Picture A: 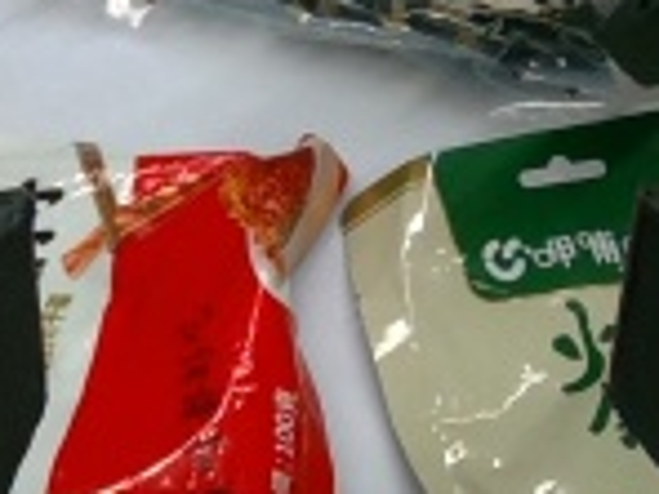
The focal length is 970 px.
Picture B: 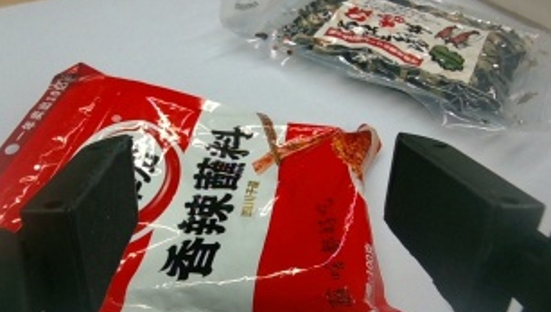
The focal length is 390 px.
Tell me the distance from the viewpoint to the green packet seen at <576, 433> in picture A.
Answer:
approx. 21.8 centimeters
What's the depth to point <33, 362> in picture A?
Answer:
approx. 10.9 centimeters
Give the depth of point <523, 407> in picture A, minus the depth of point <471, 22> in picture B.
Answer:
-13.7 centimeters
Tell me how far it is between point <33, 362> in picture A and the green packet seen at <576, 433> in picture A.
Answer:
approx. 14.4 centimeters
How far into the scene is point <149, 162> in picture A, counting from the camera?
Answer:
approx. 27.1 centimeters
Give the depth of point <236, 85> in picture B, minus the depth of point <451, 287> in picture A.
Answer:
4.0 centimeters
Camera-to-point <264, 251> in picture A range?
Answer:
approx. 22.6 centimeters
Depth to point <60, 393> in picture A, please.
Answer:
approx. 21.3 centimeters
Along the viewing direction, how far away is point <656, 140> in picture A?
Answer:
approx. 27.7 centimeters
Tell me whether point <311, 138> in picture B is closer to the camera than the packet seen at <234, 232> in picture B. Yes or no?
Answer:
no
